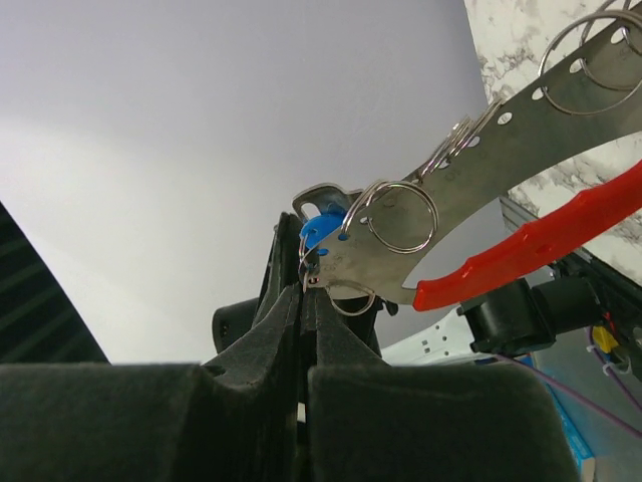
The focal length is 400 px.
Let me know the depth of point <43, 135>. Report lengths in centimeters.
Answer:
71.3 cm
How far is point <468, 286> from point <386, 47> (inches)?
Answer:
22.9 in
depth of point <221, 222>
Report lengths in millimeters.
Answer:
758 mm
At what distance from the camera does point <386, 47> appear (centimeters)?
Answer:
63.0 cm
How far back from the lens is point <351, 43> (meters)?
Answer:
0.631 m
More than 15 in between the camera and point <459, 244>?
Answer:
yes
